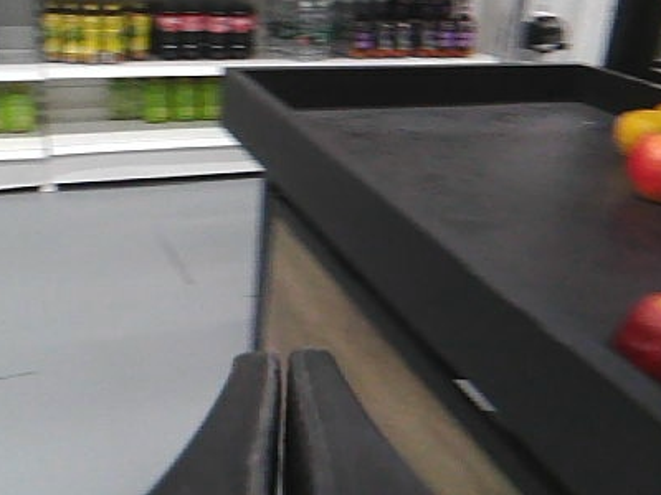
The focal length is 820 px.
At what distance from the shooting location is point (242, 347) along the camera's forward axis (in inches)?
77.11

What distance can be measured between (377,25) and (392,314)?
241.3 centimetres

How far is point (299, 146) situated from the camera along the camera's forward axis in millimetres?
1006

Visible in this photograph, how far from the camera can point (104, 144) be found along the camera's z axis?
2.88 metres

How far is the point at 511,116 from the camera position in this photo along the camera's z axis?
56.40 inches

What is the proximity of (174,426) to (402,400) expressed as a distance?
2.725 feet

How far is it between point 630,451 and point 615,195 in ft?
2.04

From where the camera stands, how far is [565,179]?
113.6 centimetres

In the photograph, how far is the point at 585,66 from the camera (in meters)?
1.50

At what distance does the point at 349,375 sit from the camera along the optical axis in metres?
1.09

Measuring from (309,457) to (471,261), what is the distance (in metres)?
0.61

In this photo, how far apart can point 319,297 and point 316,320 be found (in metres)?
0.04

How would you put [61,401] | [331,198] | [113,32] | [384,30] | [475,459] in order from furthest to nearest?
1. [384,30]
2. [113,32]
3. [61,401]
4. [331,198]
5. [475,459]

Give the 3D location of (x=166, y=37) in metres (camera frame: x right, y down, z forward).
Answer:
(-0.608, -0.778, 2.953)

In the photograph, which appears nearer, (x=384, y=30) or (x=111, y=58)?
(x=111, y=58)

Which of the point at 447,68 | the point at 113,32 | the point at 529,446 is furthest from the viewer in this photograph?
the point at 113,32

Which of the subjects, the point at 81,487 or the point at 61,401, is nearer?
the point at 81,487

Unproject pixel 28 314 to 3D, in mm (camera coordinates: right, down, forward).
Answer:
(-760, 170, 2028)

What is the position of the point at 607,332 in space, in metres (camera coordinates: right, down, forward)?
(0.241, 0.074, 0.741)

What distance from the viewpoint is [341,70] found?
4.368 feet

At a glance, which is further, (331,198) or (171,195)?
(171,195)

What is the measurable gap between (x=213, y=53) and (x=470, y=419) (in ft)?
8.06

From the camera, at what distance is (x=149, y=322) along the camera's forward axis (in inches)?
79.94
